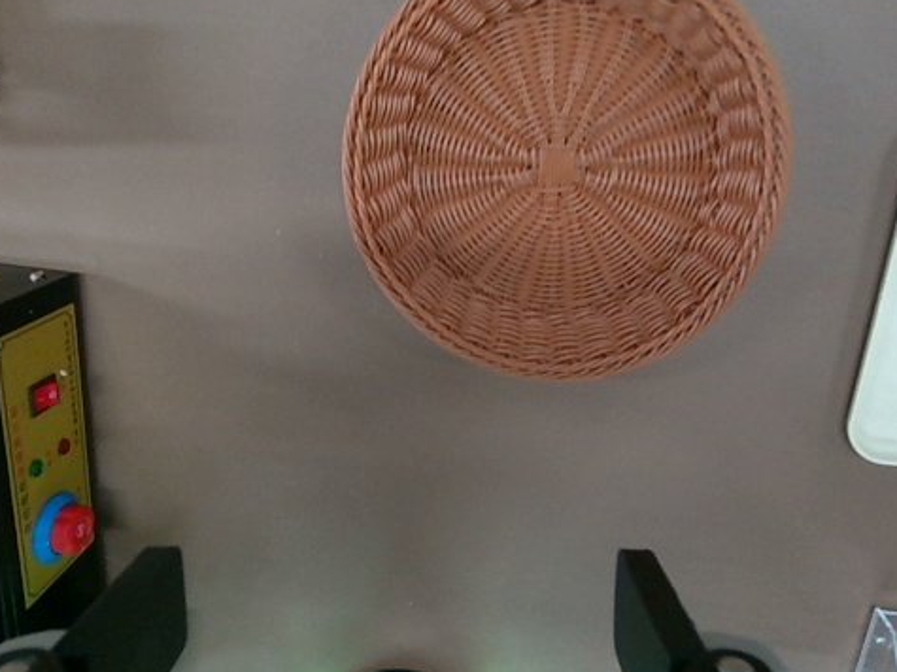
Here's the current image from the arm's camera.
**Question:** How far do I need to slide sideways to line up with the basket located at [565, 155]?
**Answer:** 0.090 metres right

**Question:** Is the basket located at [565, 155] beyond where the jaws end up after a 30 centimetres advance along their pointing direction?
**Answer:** Yep

